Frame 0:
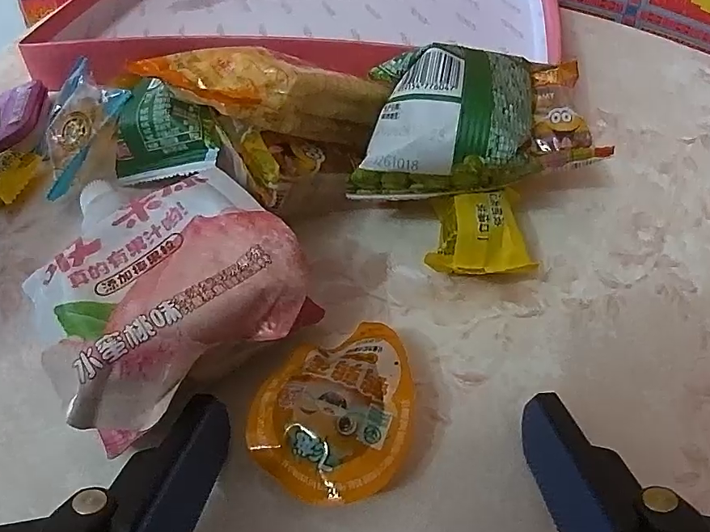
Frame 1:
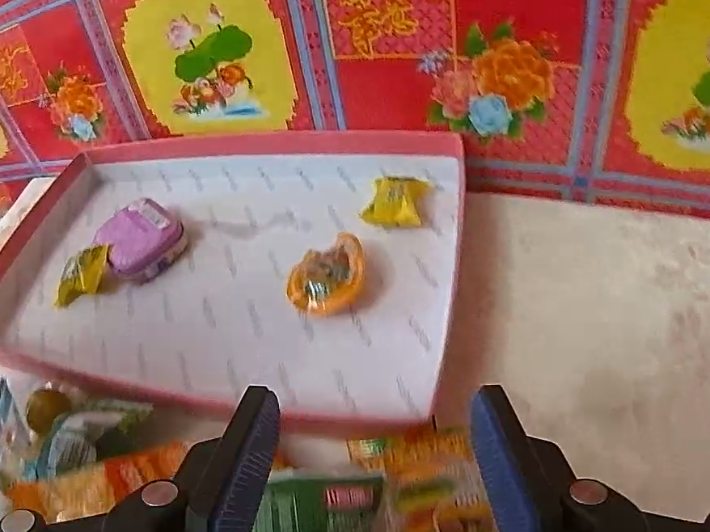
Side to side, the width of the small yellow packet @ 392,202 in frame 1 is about 1 inch.
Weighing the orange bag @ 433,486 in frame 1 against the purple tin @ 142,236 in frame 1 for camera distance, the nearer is the orange bag.
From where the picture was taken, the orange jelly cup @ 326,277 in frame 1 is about 9 inches away.
